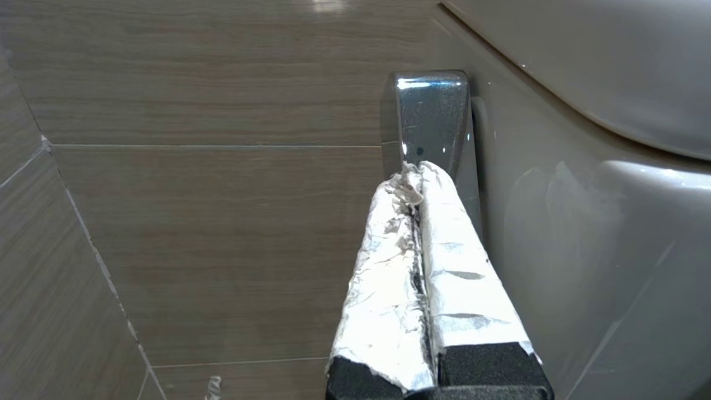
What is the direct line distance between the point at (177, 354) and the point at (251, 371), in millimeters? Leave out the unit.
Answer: 115
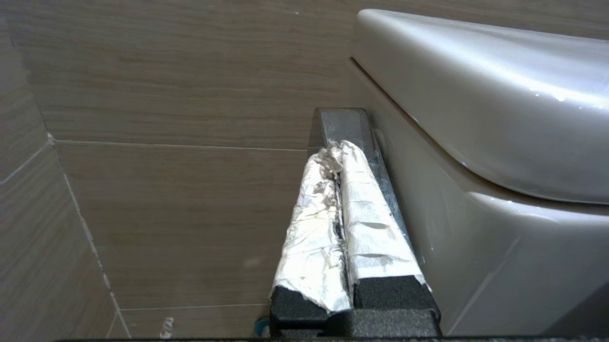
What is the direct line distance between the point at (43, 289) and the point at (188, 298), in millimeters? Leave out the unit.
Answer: 261
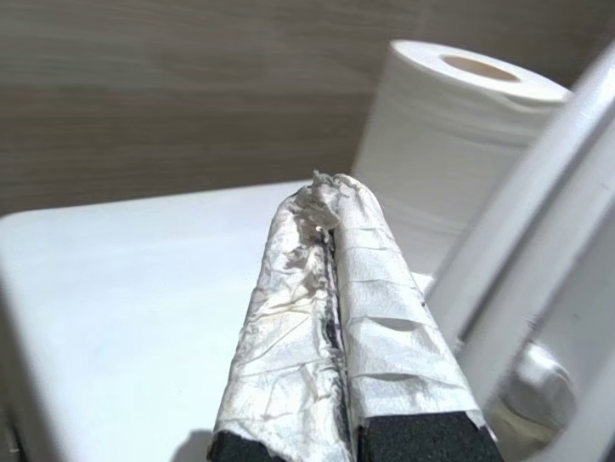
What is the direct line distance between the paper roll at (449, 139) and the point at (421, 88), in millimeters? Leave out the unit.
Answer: 27
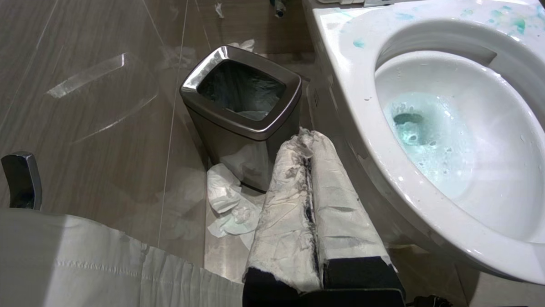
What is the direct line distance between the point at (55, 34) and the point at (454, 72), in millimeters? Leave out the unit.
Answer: 613
